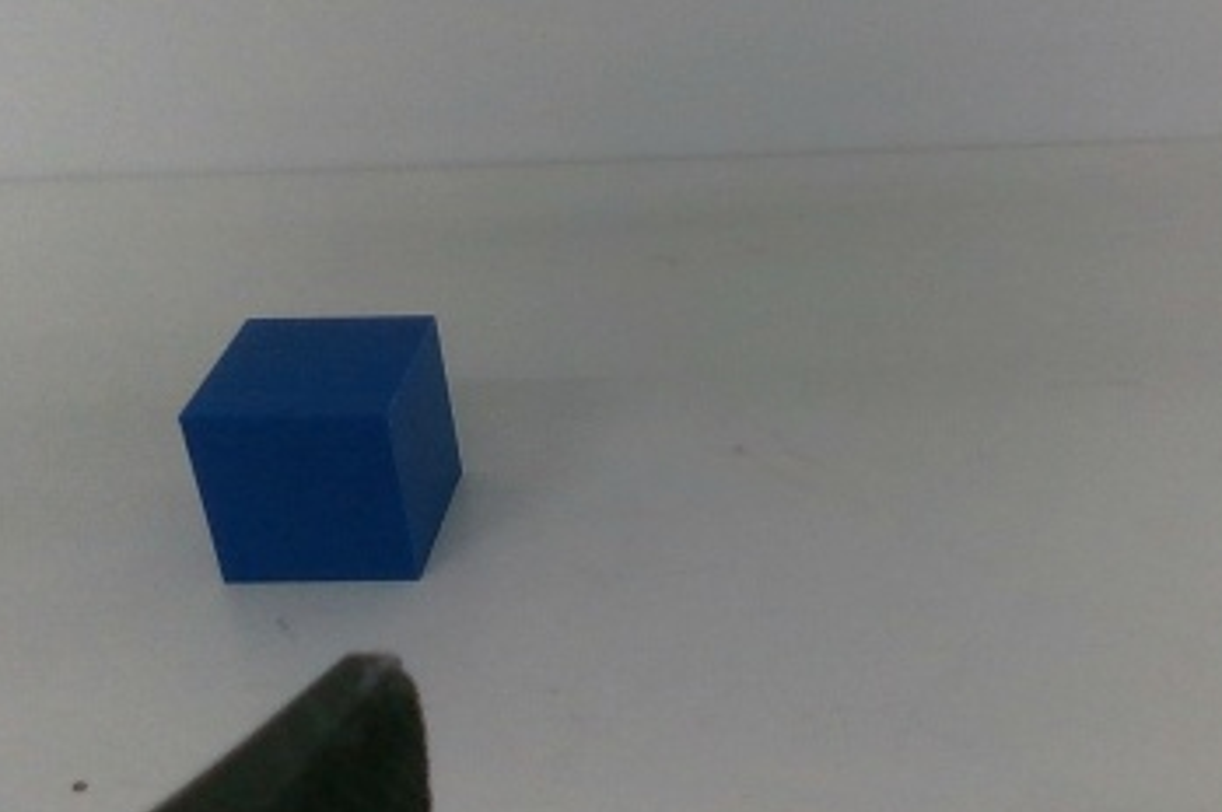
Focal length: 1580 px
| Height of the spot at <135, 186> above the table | 0.0 inches. |
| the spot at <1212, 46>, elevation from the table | 1.5 inches. |
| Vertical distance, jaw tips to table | 6.7 inches. |
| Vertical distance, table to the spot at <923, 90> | 0.9 inches. |
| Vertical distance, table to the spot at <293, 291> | 0.0 inches. |
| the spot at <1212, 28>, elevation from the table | 1.8 inches. |
